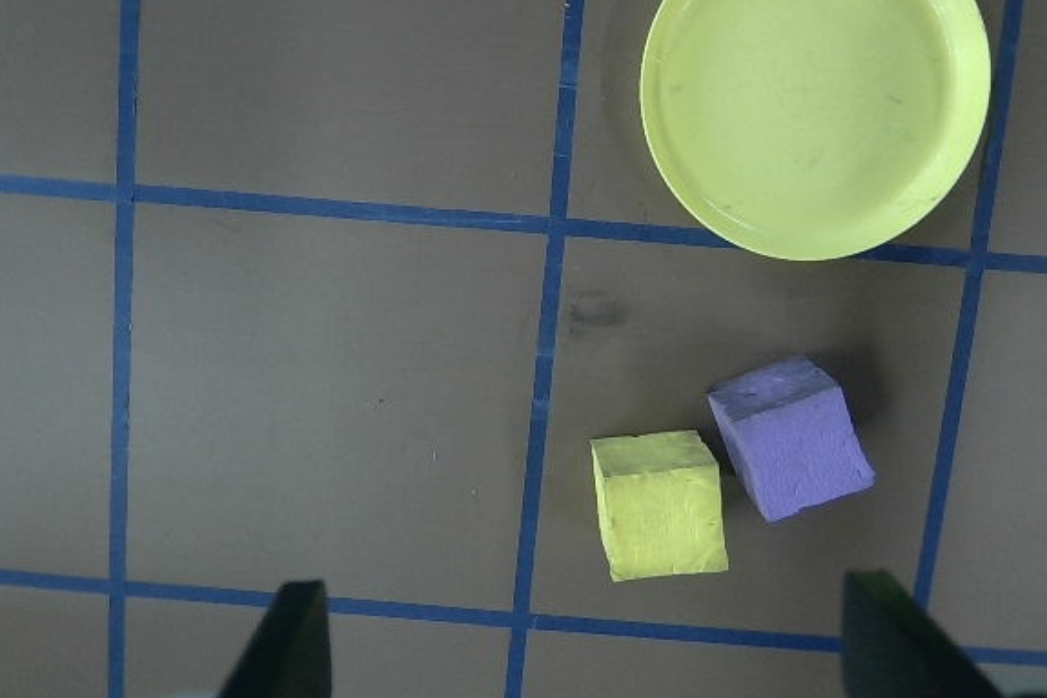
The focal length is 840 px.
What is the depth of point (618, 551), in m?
0.438
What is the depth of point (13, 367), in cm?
49.1
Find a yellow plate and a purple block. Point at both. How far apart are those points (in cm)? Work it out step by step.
Yellow plate: pixel (816, 61), depth ≈ 45.9 cm
Purple block: pixel (785, 421), depth ≈ 42.5 cm
Difference across the image ≈ 19.3 cm
Depth difference = 45.9 - 42.5 = 3.4 cm
Distance = √(difference across the image² + depth difference²) = √(19.3² + 3.4²) = 19.6 cm
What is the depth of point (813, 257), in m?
0.457
